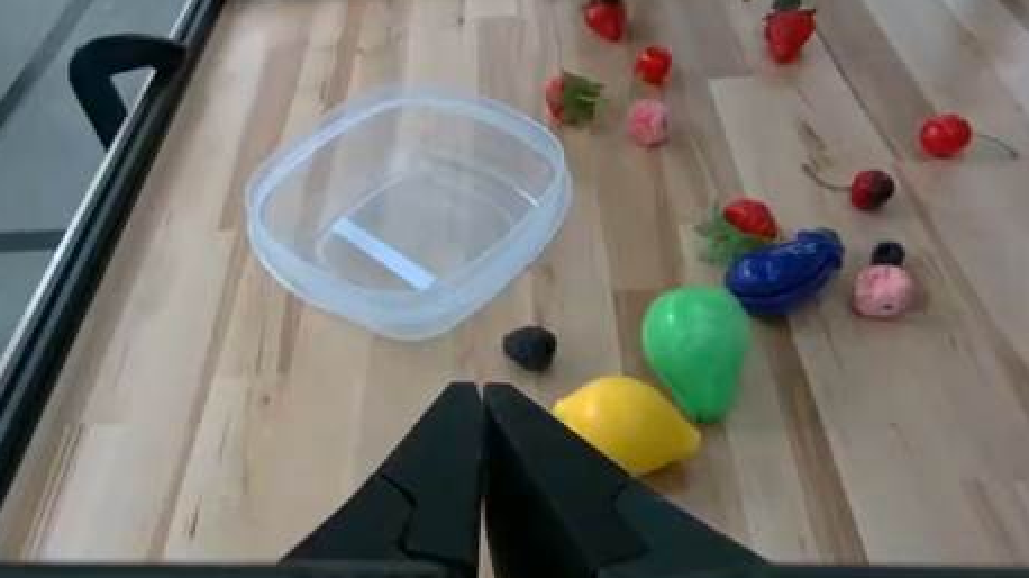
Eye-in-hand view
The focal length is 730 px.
### What would you say the width of the green fruit is (inches)? Number only.
2

### Estimate the true distance between the strawberry at (791, 19) and the green fruit at (697, 322). (in inches) Number only.
12

### Which is further off, the green fruit or the strawberry at (791, 19)?
strawberry

